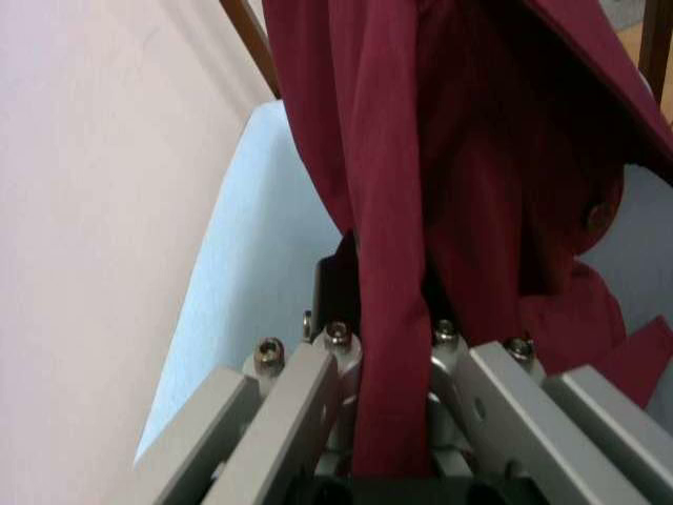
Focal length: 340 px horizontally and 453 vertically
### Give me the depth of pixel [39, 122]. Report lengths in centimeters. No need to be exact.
43

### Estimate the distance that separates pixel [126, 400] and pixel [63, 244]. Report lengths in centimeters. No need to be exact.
18

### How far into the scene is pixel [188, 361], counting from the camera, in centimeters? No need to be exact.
50

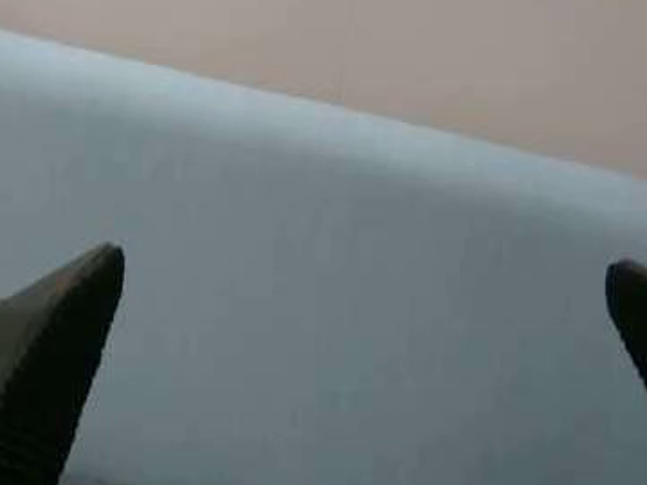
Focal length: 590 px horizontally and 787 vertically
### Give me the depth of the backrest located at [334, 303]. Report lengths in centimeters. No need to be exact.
36

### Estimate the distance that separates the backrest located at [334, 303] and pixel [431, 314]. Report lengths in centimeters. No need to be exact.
6

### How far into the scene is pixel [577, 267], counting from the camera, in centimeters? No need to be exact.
36

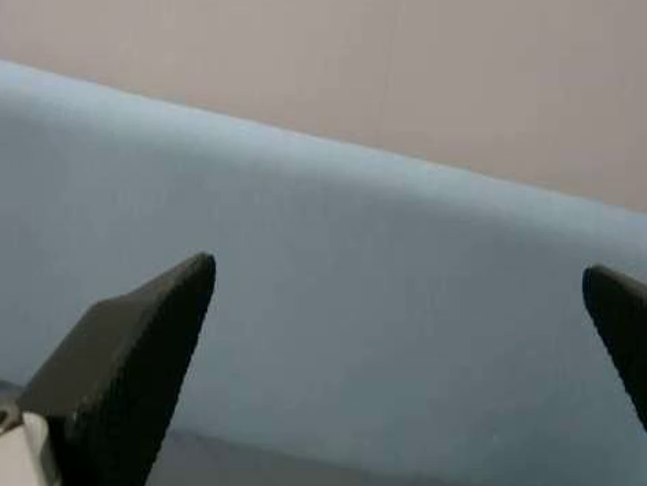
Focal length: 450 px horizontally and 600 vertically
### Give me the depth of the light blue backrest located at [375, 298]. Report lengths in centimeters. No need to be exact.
36

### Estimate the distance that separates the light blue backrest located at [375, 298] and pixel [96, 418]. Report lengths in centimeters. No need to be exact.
30

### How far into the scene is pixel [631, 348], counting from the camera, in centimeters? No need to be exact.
10

